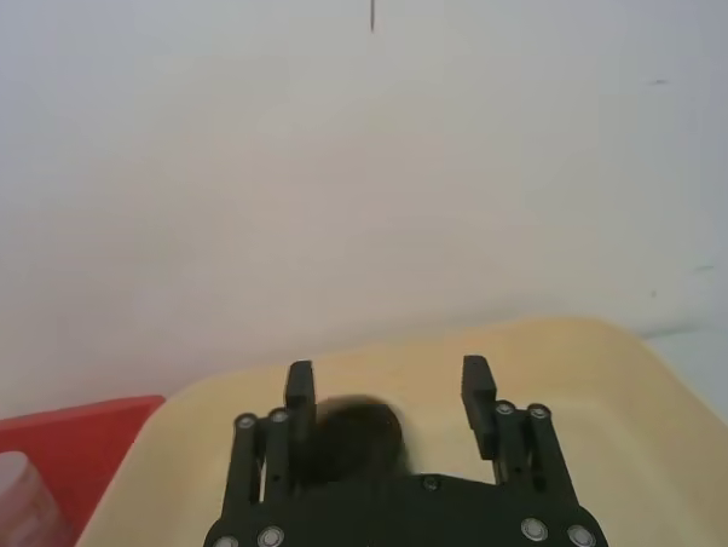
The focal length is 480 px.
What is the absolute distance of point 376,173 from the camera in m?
0.364

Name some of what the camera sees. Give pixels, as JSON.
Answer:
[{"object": "garbage bag", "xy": [356, 431]}]

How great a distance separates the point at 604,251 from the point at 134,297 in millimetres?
397

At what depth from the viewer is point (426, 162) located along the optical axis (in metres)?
0.359

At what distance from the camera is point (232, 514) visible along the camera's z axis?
107 mm

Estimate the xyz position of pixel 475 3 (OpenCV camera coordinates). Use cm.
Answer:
(7.2, -17.4, 30.0)

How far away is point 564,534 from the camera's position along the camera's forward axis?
9.9cm

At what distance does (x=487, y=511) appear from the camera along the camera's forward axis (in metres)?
0.105

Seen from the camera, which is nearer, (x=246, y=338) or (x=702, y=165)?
(x=702, y=165)

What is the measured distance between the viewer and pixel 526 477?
128 mm

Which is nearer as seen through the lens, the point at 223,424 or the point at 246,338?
the point at 223,424

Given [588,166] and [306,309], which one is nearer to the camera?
[588,166]

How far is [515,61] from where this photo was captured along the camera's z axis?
0.317 m

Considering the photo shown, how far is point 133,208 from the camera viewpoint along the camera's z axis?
379 millimetres

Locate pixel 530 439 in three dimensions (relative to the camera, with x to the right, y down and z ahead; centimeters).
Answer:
(5.0, 5.0, 14.1)

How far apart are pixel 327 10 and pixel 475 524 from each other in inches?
12.20

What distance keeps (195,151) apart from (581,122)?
11.16 inches

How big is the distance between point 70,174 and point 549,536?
401 millimetres
